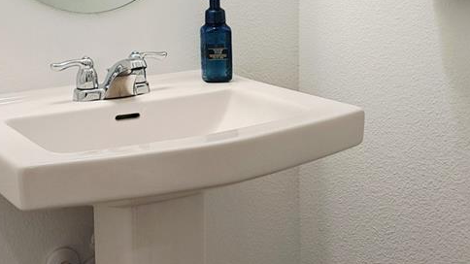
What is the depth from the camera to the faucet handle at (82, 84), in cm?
144.2
